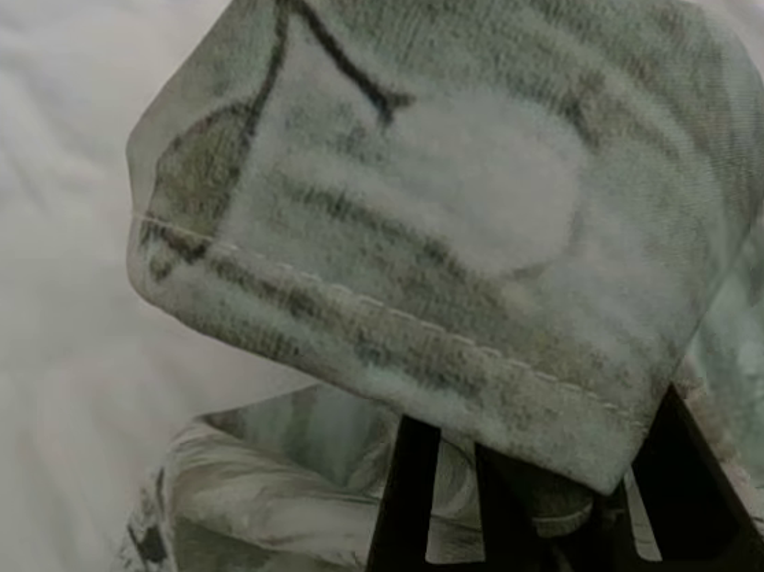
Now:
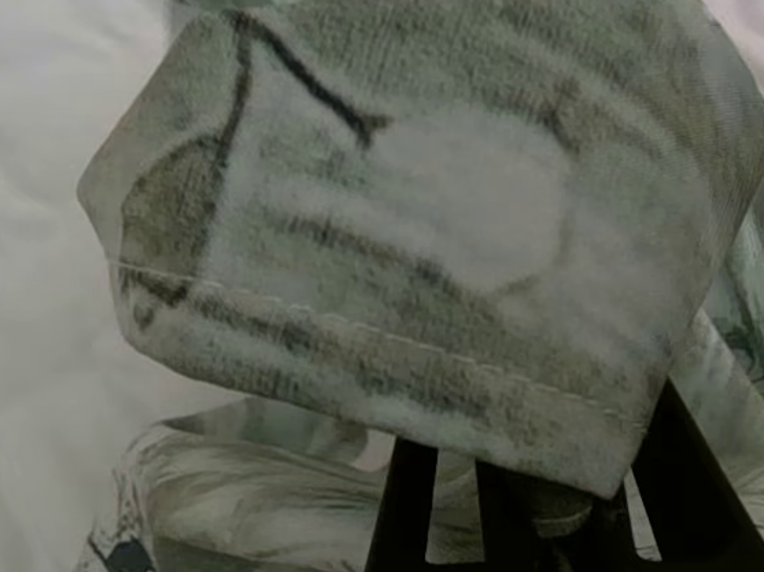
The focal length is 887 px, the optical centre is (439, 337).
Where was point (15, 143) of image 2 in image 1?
[62, 98]
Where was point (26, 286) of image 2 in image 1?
[73, 247]
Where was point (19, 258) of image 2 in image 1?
[66, 218]
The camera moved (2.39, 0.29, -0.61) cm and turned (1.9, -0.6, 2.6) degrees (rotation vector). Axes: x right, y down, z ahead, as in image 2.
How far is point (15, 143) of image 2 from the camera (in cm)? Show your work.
In image 1: (62, 98)
Lens distortion: small
Corrected for the turn = (62, 98) rotated by (-1.9, 0.6, -2.6) degrees = (66, 147)
Disparity in x = 66 − 15 = 51 px
Pixels from centre = 66 − 439 = -373 px
Depth = (focal length × move right − pixels from centre × move ahead) / disparity = (887 × 2.39 − (-373) × (-0.61)) / 51 = (2119.93 − 227.53) / 51 = 1892.4 / 51 = 37.1 cm
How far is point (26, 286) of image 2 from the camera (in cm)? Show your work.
In image 1: (73, 247)
Lens distortion: small
Corrected for the turn = (73, 247) rotated by (-1.9, 0.6, -2.6) degrees = (82, 293)
Disparity in x = 82 − 26 = 56 px
Pixels from centre = 82 − 439 = -357 px
Depth = (focal length × move right − pixels from centre × move ahead) / disparity = (887 × 2.39 − (-357) × (-0.61)) / 56 = (2119.93 − 217.77) / 56 = 1902.16 / 56 = 34.0 cm
